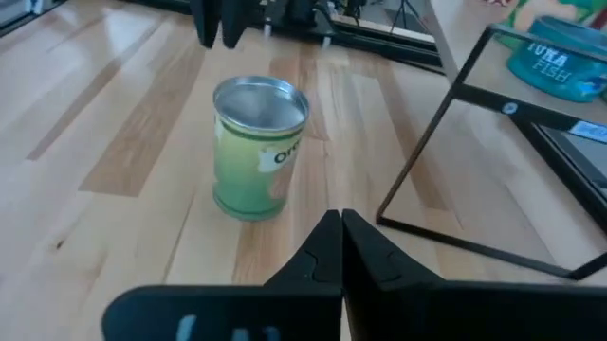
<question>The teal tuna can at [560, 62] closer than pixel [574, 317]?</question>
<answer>no</answer>
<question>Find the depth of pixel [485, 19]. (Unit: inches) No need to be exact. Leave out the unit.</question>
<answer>13</answer>
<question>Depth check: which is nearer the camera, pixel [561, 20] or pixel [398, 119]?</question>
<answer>pixel [561, 20]</answer>
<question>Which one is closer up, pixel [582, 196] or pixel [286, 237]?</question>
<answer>pixel [286, 237]</answer>
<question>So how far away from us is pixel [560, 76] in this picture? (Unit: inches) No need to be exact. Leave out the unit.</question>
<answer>8</answer>
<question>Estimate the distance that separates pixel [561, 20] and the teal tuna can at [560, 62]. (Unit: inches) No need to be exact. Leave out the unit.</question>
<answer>2</answer>
